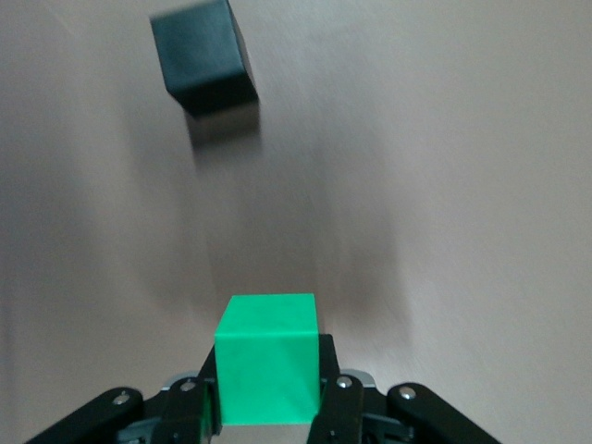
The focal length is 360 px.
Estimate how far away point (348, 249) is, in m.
0.173
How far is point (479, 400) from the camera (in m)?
0.164
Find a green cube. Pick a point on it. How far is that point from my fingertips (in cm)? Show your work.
Where the fingertips would meet: at (274, 353), depth ≈ 16.4 cm
Green cube: at (265, 338), depth ≈ 11.7 cm
Forward = object depth - fingertip depth = 11.7 - 16.4 = -4.7 cm
Right of the fingertips ≈ 0.0 cm
Down from the fingertips ≈ -2.2 cm
Total distance = sqrt(forward^2 + right^2 + down^2) = sqrt((-4.7)^2 + 0.0^2 + (-2.2)^2) = 5.2 cm
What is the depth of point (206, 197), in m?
0.179
